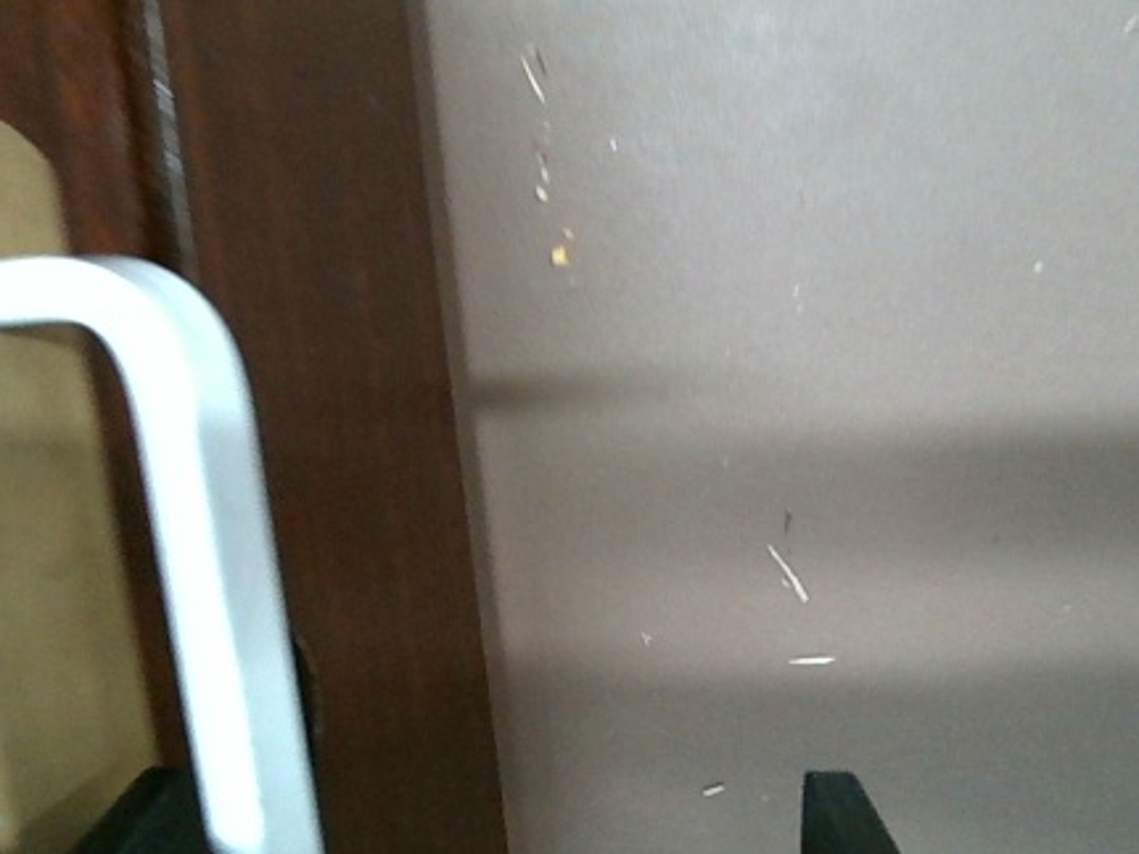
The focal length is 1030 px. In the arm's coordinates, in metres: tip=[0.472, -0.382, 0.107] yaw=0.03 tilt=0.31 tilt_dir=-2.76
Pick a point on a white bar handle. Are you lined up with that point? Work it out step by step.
White bar handle: at (170, 345)
Going straight down, the gripper lands at: (653, 559)
Gap right in the image ~ -0.027 m
Gap up in the image ~ 0.078 m
Image right, in the arm's axes = (cos(yaw), sin(yaw)) = (cos(0.03), sin(0.03)) = (1.000, 0.030)
Image up, in the arm's axes = (-sin(yaw), cos(yaw)) = (-0.030, 1.000)
Move = gap right * image right + gap up * image up = -0.027 * (1.000, 0.030) + 0.078 * (-0.030, 1.000) = (-0.029, 0.077) m
Goal = tip + move = (0.472, -0.382) + (-0.029, 0.077) = (0.443, -0.305) m
Distance to move = sqrt((-0.029)**2 + 0.077**2) = 0.082 m
Lined up (within 0.02 m)? 0.082 >= 0.02, so no
